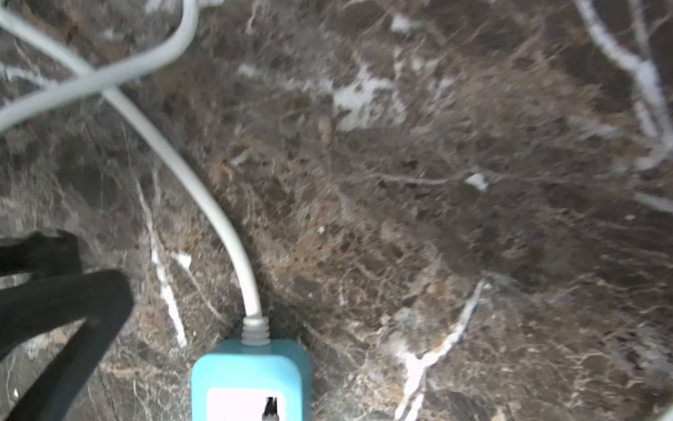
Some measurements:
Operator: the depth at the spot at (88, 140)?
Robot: 8.0 inches
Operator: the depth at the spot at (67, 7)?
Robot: 8.4 inches
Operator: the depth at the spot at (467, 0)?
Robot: 8.0 inches
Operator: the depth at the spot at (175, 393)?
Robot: 7.4 inches
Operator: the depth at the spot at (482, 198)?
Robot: 7.6 inches
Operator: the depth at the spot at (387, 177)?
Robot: 7.7 inches
